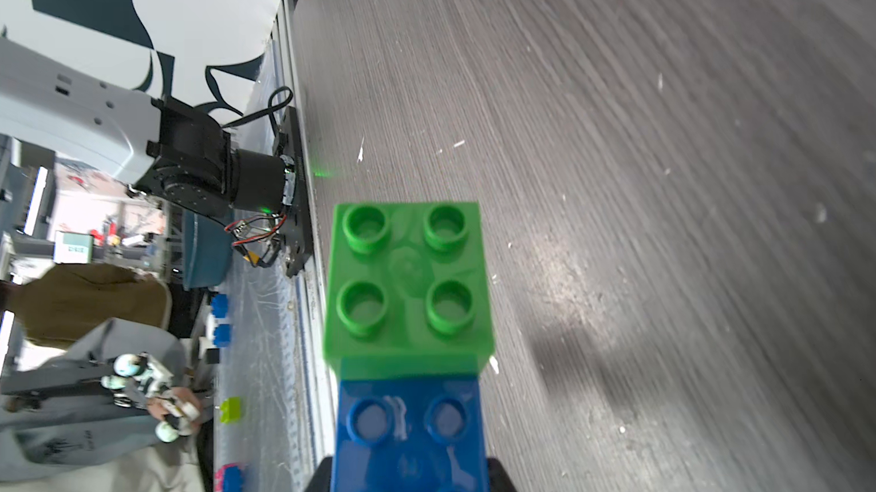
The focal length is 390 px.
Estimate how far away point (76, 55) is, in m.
0.568
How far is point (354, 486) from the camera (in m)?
0.073
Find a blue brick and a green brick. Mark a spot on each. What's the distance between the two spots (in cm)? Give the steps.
Blue brick: pixel (408, 481), depth: about 7.4 cm
Green brick: pixel (408, 298), depth: about 7.8 cm
Difference in the image plane: about 3.2 cm
Depth difference = 7.8 - 7.4 = 0.4 cm
Total distance = sqrt(difference in the image plane^2 + depth difference^2) = sqrt(3.2^2 + 0.4^2) = 3.2 cm
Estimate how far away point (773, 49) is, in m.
0.108
